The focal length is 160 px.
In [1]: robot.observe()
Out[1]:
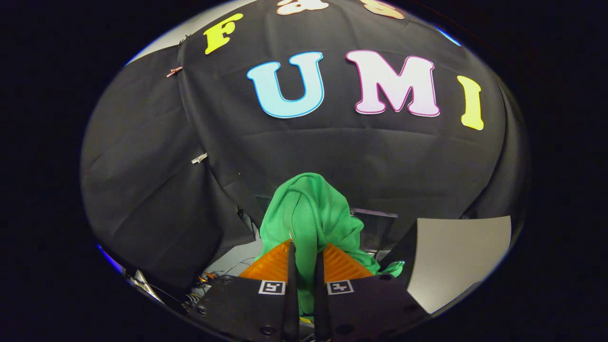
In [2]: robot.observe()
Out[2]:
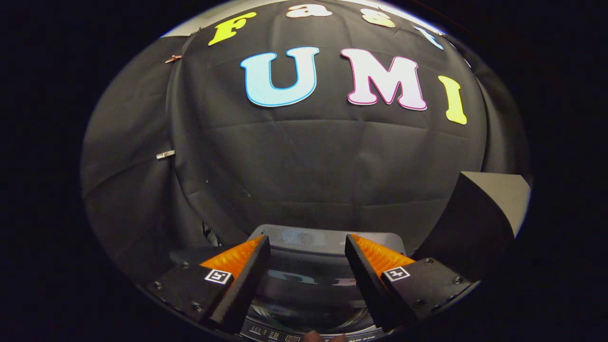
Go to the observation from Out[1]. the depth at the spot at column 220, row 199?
998mm
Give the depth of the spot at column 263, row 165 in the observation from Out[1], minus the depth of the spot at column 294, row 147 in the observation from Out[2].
229mm
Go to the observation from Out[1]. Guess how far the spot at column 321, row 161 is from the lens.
704mm
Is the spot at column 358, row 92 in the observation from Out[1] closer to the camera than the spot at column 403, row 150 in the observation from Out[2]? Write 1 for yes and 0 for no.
1
